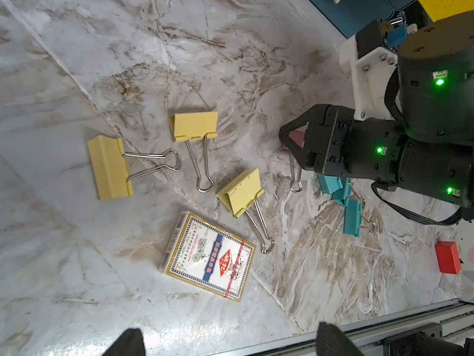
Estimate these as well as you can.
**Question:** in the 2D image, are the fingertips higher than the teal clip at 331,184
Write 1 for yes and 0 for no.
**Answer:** 0

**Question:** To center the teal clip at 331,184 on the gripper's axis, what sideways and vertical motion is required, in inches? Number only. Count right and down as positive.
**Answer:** +5.6, +2.6

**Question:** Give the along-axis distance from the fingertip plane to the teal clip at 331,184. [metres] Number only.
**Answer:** 0.265

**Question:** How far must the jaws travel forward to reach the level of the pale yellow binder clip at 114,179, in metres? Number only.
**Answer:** 0.141

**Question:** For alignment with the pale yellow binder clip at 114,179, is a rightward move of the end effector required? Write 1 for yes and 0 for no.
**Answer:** 0

